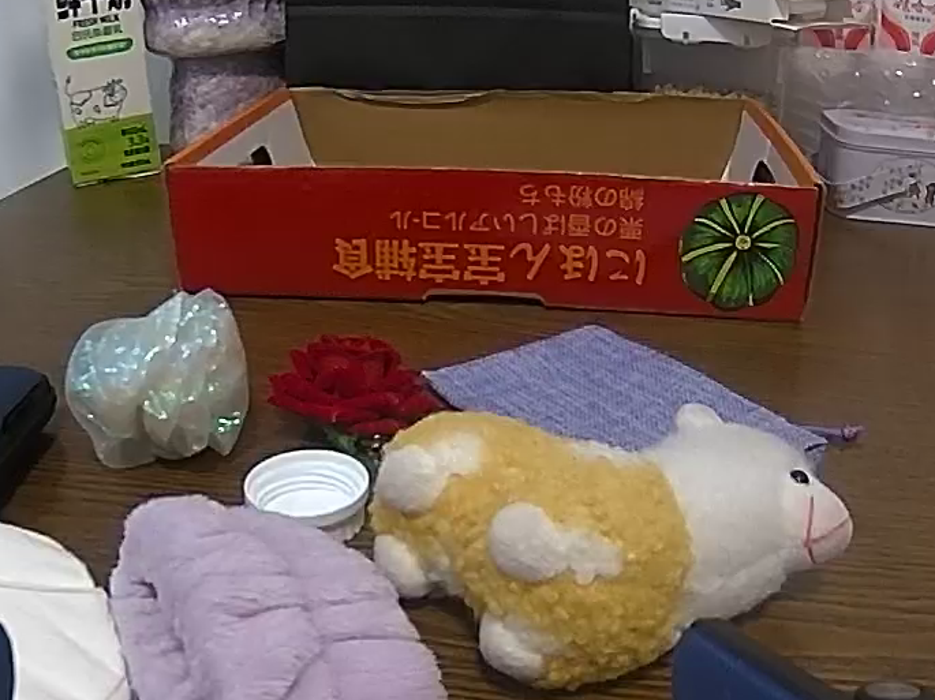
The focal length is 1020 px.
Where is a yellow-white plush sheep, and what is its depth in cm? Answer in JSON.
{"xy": [583, 556], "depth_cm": 23.3}
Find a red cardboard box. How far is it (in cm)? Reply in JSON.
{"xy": [560, 198], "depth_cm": 46.9}
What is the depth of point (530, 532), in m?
0.237
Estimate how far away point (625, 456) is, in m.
0.261
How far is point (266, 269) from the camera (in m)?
0.523
